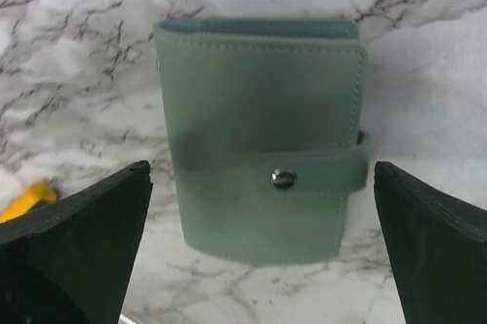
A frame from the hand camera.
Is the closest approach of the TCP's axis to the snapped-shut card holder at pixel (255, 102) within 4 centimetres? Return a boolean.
True
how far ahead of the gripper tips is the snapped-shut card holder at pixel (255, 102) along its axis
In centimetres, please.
Approx. 1.1 centimetres.
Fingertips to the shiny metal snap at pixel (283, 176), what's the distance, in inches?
Approx. 0.4 inches.
